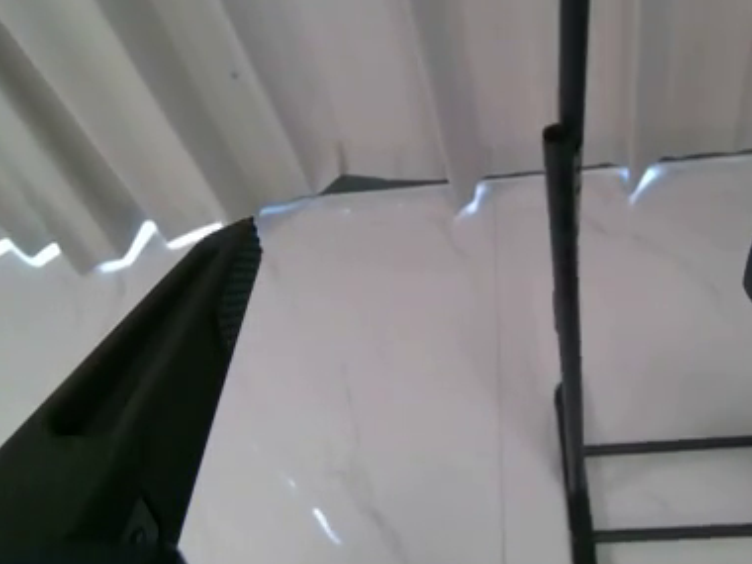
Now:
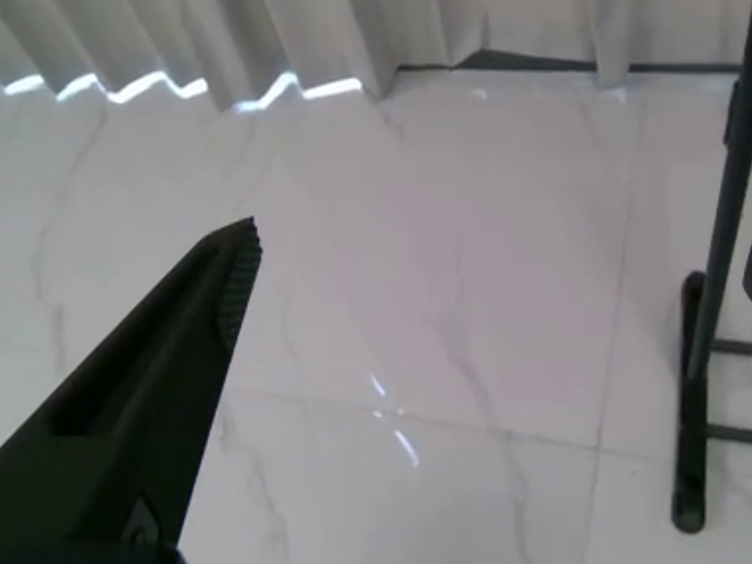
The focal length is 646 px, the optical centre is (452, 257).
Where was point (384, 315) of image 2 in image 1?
[288, 475]
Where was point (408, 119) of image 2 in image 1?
[278, 256]
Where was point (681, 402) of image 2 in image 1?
[569, 511]
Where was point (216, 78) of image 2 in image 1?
[71, 242]
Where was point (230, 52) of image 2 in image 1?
[82, 215]
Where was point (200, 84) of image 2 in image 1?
[53, 249]
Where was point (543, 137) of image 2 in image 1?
[409, 258]
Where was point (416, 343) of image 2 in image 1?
[323, 499]
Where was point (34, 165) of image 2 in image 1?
out of view
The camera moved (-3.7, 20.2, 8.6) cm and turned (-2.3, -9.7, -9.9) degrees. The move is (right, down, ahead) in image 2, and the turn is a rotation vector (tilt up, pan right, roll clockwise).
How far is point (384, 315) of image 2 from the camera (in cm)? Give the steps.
Same point in image 1: (288, 475)
Lens distortion: small
With the camera's turn undone = (288, 475) rotated by (2.3, 9.7, 9.9) degrees = (370, 419)
Parallax in y = 419 − 315 = 104 px
Pixels from centre = 419 − 257 = 162 px
Depth = (focal length × move down − pixels from centre × move ahead) ÷ parallax = (646 × 20.2 − 162 × 8.6) ÷ 104 = (13049.2 − 1393.2) ÷ 104 = 11656 ÷ 104 = 112.1 cm
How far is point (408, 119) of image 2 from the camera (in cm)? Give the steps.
Same point in image 1: (278, 256)
Lens distortion: small
With the camera's turn undone = (278, 256) rotated by (2.3, 9.7, 9.9) degrees = (395, 211)
Parallax in y = 211 − 119 = 92 px
Pixels from centre = 211 − 257 = -46 px
Depth = (focal length × move down − pixels from centre × move ahead) ÷ parallax = (646 × 20.2 − (-46) × 8.6) ÷ 92 = (13049.2 − (-395.6)) ÷ 92 = 13444.8 ÷ 92 = 146.1 cm
